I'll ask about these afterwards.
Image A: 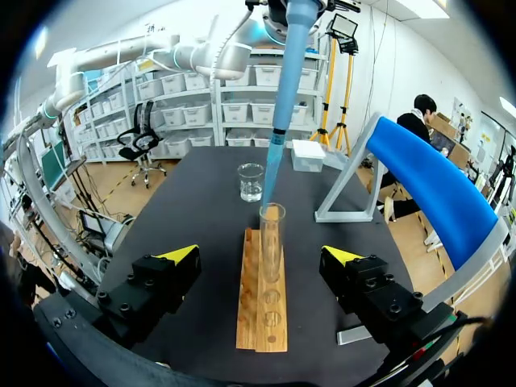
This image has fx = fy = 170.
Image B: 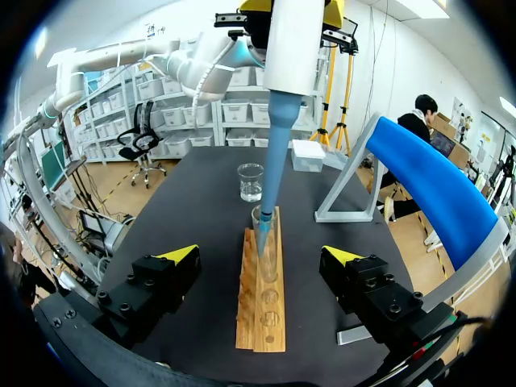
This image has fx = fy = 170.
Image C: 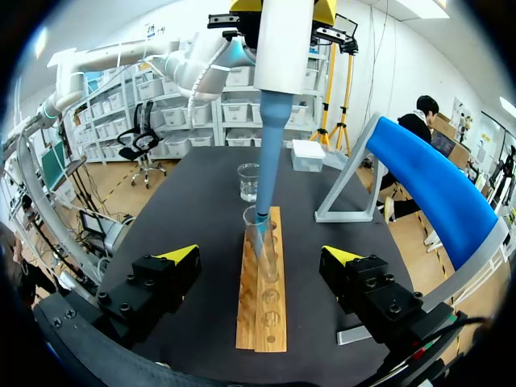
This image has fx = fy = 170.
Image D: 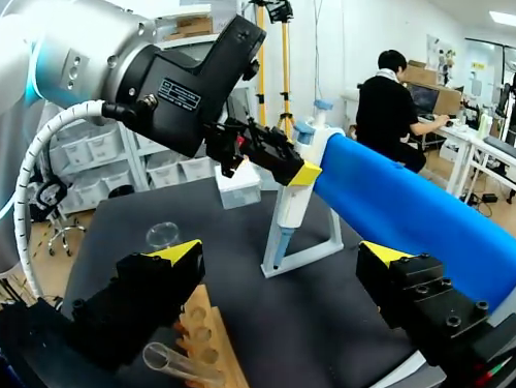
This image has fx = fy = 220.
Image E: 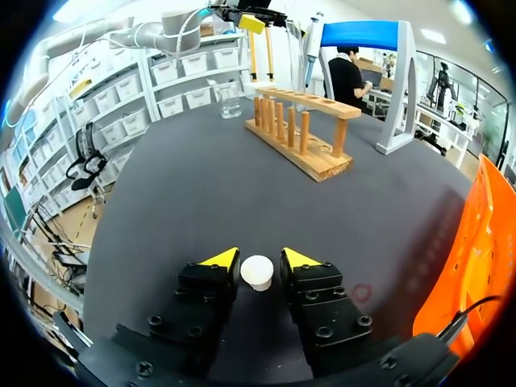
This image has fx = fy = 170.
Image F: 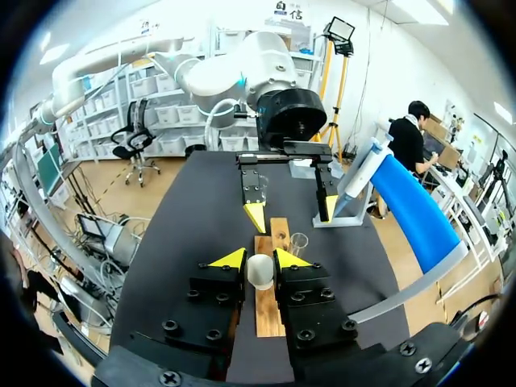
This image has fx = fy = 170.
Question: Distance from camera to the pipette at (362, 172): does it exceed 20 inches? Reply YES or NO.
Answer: NO

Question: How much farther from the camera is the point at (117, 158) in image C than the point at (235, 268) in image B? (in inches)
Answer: 73.3 inches

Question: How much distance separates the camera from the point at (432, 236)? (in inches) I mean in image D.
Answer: about 4.2 inches

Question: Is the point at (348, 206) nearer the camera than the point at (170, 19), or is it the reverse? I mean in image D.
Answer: the point at (348, 206)

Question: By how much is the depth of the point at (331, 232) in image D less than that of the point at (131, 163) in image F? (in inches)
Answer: 64.8 inches

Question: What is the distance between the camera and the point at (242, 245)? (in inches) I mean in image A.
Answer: about 13.4 inches

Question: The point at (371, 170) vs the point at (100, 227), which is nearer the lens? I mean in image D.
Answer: the point at (371, 170)

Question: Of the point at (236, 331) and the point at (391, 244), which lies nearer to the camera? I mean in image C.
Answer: the point at (236, 331)

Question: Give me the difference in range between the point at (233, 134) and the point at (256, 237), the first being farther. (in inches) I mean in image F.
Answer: about 64.8 inches

